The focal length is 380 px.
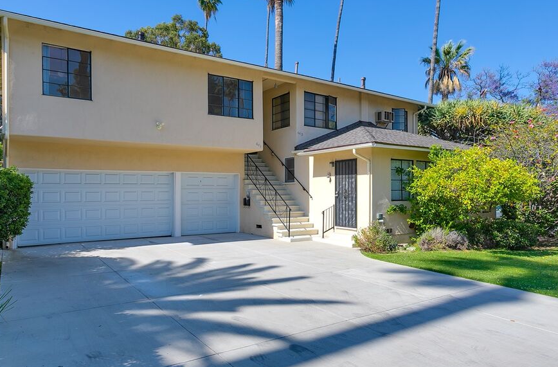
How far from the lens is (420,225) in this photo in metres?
11.8

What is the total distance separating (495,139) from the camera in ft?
41.8

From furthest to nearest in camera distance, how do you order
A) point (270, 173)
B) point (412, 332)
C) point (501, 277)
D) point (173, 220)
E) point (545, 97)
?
1. point (545, 97)
2. point (270, 173)
3. point (173, 220)
4. point (501, 277)
5. point (412, 332)

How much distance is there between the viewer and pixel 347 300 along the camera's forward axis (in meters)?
5.94

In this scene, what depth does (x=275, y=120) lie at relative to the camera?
50.2 ft

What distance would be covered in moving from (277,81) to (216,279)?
9.22 metres

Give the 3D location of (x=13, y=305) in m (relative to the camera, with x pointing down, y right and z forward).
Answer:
(1.74, -3.79, 5.44)

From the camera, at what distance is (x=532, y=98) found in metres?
26.5

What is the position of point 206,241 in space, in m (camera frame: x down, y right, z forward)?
(1.80, -2.28, 11.86)

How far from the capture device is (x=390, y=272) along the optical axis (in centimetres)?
786

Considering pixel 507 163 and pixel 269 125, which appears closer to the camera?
pixel 507 163

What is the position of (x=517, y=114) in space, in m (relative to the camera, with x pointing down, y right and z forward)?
(-3.09, 10.59, 16.62)

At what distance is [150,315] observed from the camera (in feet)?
16.9

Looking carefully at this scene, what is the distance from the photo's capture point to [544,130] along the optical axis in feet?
38.2

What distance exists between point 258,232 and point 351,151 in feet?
14.4

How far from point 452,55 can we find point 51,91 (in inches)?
1090

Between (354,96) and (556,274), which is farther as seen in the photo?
(354,96)

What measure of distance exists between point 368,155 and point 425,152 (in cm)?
260

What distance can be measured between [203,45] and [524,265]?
996 inches

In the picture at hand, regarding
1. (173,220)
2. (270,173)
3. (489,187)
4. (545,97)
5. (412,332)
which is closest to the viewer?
(412,332)

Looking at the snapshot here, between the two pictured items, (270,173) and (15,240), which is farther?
(270,173)

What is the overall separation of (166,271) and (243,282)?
1.81 meters

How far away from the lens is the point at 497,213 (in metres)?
14.8
